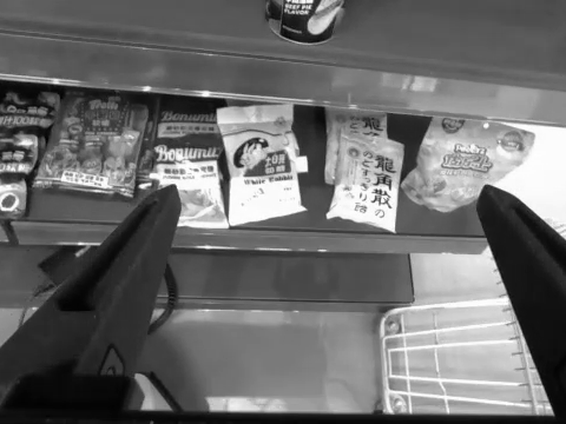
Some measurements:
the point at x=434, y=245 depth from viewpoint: 73.8 centimeters
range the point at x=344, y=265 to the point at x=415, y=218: 38.0 centimeters
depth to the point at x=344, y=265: 107.7 centimeters
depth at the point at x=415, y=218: 73.2 centimeters
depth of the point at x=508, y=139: 60.6 centimeters
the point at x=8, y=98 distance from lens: 73.1 centimeters
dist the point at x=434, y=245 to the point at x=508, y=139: 23.5 centimeters
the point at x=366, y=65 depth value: 32.6 centimeters
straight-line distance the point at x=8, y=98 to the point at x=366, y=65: 70.5 centimeters
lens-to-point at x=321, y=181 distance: 73.9 centimeters
